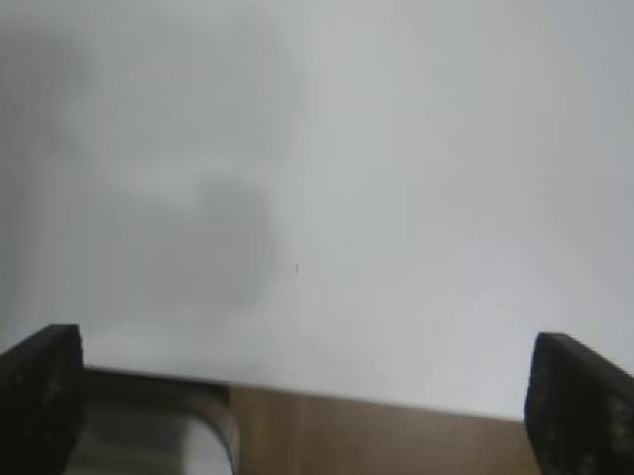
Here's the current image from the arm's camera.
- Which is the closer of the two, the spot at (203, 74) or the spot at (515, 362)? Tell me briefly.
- Going with the spot at (515, 362).
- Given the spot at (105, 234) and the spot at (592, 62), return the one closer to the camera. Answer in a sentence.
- That's the spot at (105, 234).
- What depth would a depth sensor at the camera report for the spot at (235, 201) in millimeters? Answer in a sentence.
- That's 380 mm.
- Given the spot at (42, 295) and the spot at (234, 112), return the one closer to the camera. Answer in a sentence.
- That would be the spot at (42, 295).
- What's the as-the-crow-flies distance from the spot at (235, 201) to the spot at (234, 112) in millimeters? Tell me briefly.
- 67 mm
